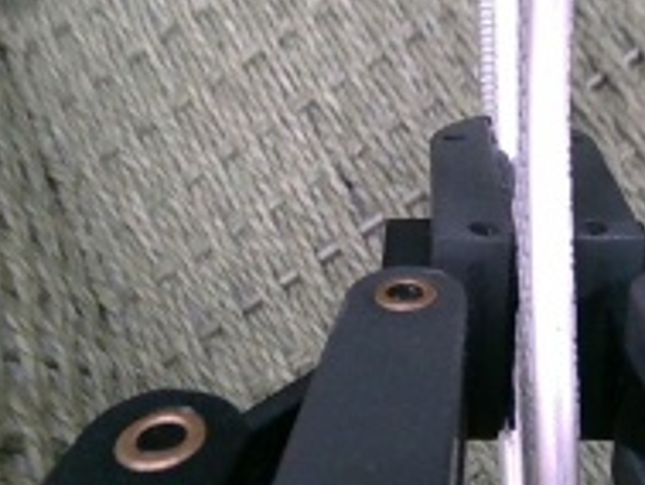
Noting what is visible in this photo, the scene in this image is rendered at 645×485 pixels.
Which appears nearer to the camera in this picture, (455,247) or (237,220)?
(455,247)

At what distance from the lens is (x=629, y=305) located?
0.07 metres

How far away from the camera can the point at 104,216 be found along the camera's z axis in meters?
0.24

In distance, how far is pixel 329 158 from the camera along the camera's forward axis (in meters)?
0.22

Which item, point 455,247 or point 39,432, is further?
point 39,432

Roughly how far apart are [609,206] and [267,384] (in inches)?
5.41

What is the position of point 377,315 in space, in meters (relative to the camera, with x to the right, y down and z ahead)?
(0.006, 0.007, 0.076)

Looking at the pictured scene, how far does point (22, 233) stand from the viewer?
0.700ft

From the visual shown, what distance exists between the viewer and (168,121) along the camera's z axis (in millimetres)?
243

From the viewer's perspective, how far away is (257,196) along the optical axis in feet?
0.74

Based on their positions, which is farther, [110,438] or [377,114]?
[377,114]

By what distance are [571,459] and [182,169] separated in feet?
0.59

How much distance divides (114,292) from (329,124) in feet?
0.26

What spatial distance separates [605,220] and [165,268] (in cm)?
16.4

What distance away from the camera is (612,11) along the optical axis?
203 millimetres

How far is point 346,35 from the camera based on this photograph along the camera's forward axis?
0.755 feet

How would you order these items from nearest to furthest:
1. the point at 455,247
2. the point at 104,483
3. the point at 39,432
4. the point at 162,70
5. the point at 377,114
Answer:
the point at 104,483 → the point at 455,247 → the point at 39,432 → the point at 377,114 → the point at 162,70

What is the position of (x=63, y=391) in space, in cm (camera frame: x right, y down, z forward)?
(-5.9, 3.4, 18.9)

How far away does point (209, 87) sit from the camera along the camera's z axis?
0.24m

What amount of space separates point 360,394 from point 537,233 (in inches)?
1.03

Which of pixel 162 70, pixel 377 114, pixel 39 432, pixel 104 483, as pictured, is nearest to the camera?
pixel 104 483

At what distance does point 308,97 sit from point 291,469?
0.595ft

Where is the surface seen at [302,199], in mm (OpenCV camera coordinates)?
(-5, -13, 221)
